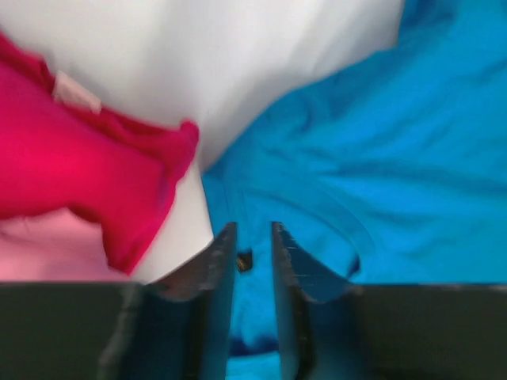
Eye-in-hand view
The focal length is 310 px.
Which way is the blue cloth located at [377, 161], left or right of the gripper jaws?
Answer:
I'm going with right.
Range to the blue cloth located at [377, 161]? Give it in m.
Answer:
It's 0.20 metres away.
